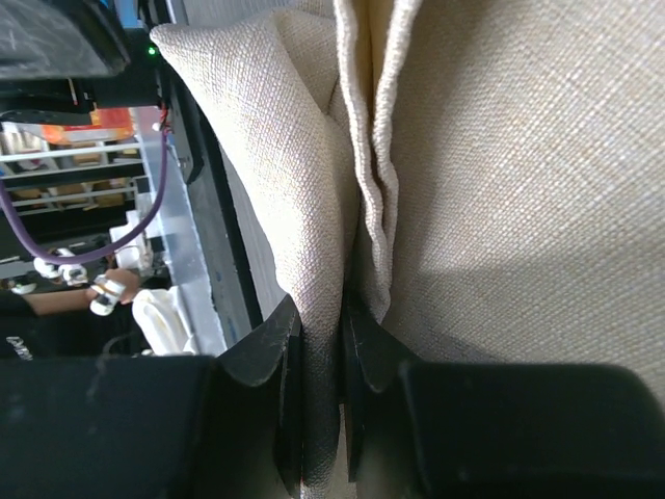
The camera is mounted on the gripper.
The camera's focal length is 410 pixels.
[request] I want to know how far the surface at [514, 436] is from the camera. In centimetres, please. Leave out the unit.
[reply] 3.0
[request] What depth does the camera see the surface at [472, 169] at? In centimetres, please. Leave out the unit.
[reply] 9.0
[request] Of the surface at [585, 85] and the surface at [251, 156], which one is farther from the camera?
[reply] surface at [251, 156]
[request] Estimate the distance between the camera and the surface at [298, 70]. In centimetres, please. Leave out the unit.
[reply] 11.7
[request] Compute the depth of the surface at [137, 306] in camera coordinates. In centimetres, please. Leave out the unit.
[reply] 65.1
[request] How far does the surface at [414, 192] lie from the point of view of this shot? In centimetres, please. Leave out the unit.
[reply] 10.9
